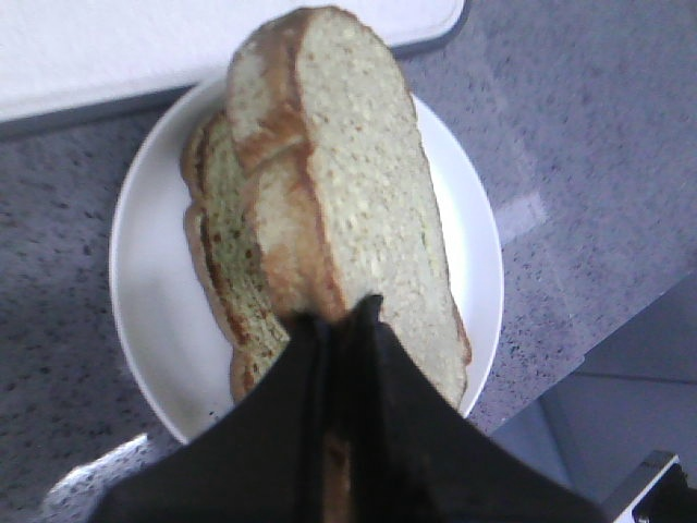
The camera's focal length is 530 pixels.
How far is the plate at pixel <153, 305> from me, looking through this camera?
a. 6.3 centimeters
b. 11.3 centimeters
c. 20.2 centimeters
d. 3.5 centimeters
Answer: c. 20.2 centimeters
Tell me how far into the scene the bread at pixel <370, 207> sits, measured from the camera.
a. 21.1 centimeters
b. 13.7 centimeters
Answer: b. 13.7 centimeters
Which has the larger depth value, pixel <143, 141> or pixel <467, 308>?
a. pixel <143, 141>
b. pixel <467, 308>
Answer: b. pixel <467, 308>
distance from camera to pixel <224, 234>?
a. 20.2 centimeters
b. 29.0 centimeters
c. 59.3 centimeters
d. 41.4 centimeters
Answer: a. 20.2 centimeters
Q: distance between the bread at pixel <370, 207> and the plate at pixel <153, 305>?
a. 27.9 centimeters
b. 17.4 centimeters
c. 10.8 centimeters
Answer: c. 10.8 centimeters
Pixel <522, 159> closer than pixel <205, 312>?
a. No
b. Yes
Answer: a. No
